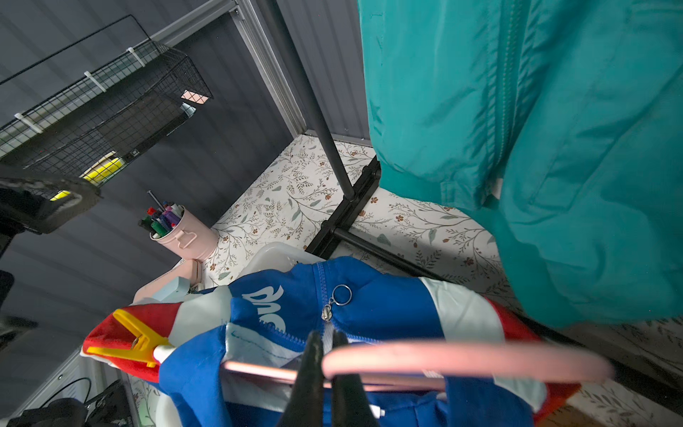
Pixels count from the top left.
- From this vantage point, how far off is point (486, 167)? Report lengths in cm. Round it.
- 23 centimetres or so.
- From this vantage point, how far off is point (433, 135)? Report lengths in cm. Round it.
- 23 centimetres or so.
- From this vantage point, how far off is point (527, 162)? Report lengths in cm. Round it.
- 17 centimetres or so.
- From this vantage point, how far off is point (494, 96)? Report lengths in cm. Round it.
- 18 centimetres or so.
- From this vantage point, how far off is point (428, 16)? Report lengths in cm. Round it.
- 18 centimetres or so.
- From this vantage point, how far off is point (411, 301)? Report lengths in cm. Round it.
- 23 centimetres or so.
